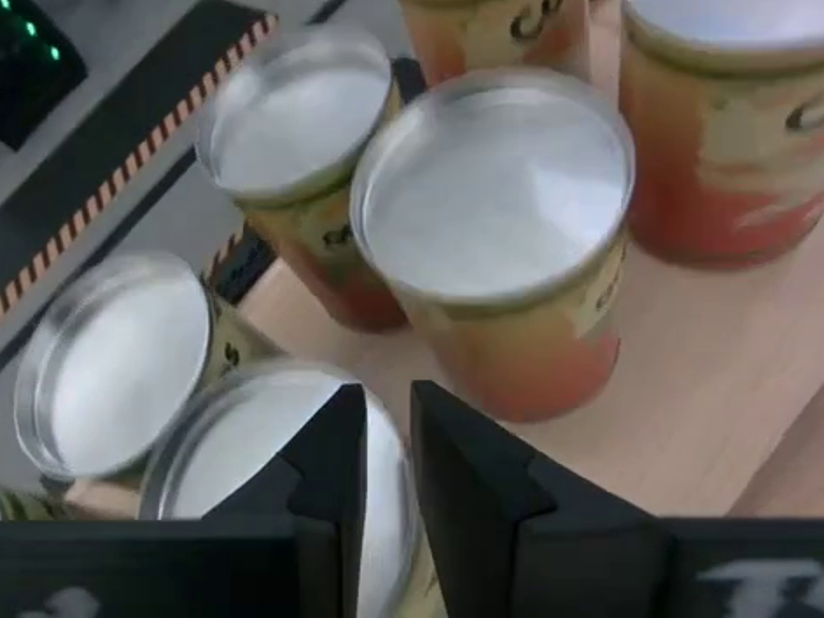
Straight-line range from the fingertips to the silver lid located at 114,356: 9.1 cm.
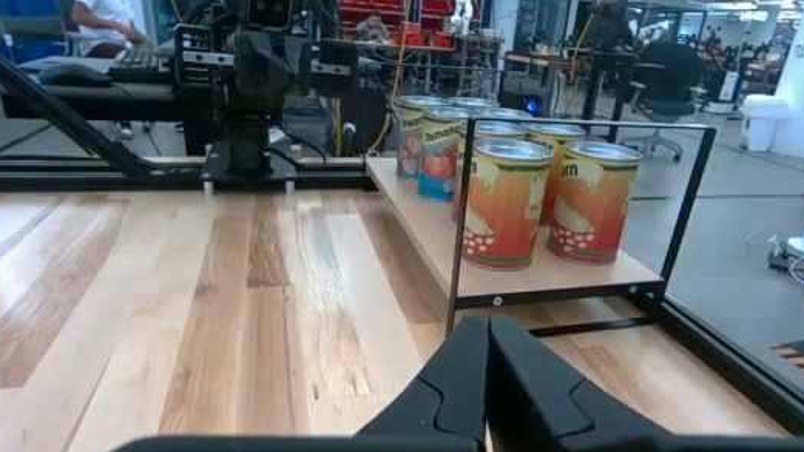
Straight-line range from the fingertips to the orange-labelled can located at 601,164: 35.1 cm.
